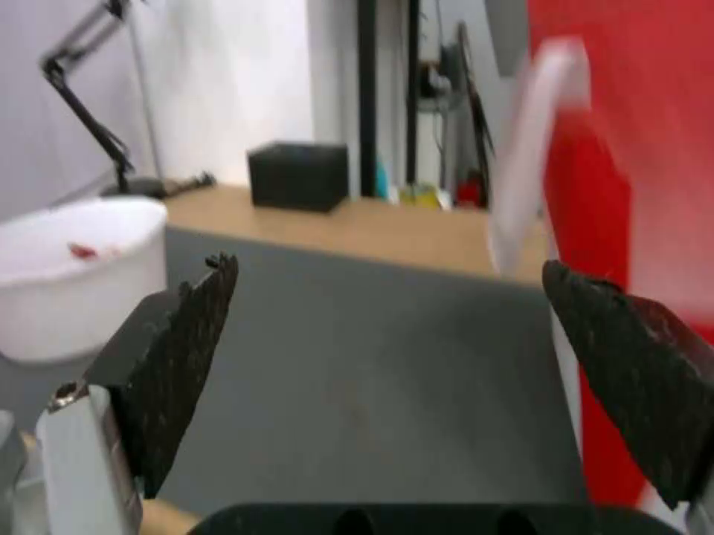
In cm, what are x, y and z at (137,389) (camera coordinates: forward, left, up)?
(7.3, 4.5, -1.8)

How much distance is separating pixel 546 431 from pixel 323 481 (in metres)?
0.207

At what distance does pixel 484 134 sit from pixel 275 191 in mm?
2231

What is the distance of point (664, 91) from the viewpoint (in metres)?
0.159

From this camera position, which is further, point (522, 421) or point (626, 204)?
point (522, 421)

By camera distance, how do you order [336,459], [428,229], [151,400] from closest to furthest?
[151,400]
[336,459]
[428,229]

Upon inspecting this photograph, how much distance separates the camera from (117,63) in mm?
981

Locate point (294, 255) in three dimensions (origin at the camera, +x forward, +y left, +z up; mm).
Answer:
(634, 110, 19)

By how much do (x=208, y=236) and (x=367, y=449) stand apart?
20.39 inches

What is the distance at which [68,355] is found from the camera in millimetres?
425

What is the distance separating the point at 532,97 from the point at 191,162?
1029 mm

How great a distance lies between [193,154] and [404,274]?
75.5cm

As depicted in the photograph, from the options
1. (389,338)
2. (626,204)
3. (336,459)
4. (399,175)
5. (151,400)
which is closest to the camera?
(151,400)

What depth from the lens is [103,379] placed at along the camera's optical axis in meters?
0.072

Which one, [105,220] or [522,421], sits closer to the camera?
[522,421]

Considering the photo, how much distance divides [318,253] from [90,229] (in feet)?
1.164

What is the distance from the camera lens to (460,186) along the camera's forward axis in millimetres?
2794

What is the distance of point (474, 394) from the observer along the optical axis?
14.72 inches

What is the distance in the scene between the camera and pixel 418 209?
0.801 m

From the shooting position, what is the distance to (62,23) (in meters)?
0.882

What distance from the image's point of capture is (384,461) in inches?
12.65

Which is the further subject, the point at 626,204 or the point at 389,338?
the point at 389,338

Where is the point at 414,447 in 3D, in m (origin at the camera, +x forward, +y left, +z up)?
(0.330, -0.052, -0.122)
